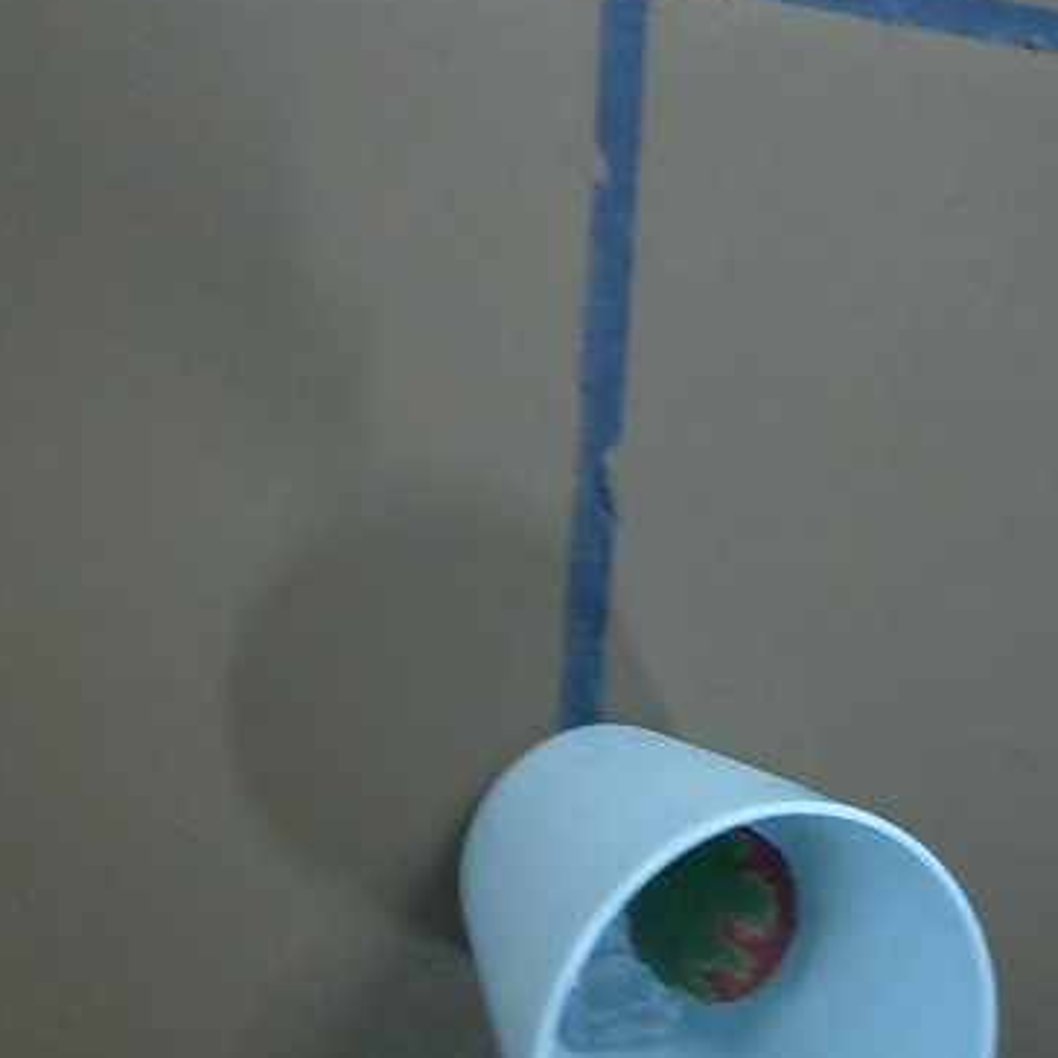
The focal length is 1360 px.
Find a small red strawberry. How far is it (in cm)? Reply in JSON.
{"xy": [715, 922], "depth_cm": 25.5}
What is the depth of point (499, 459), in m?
0.27
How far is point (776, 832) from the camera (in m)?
0.25
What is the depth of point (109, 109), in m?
0.24
